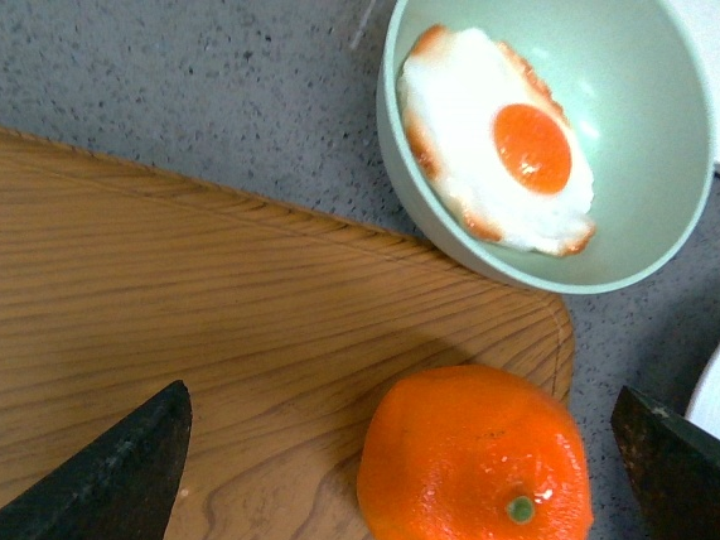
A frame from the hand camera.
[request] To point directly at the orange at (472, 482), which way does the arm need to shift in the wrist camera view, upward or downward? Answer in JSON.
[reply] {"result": "down"}
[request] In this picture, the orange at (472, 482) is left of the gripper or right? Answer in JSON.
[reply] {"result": "right"}
